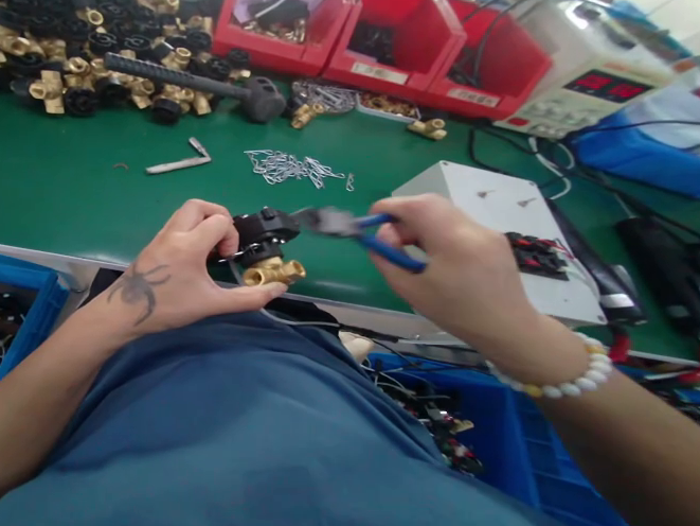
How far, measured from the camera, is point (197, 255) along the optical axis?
195 millimetres

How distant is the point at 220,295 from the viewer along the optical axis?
20.3 cm

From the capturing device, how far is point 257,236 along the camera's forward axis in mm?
239

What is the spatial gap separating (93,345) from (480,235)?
0.236 m

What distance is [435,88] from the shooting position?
0.539 m

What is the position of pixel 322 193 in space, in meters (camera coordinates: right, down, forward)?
(-0.028, -0.105, 0.398)

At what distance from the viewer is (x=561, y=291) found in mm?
380

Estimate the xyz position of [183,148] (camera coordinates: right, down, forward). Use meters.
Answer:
(-0.170, -0.166, 0.319)

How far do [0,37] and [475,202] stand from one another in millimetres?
500

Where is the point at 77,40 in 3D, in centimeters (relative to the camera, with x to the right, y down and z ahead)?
(-29.0, -34.1, 26.9)

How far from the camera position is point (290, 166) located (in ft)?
1.269

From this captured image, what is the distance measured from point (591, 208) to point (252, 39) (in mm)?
572

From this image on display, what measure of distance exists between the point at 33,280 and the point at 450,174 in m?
0.798

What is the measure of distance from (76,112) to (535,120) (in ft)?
2.221

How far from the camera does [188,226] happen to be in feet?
0.674

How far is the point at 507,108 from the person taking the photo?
0.612m

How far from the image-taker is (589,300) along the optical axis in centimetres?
39.4
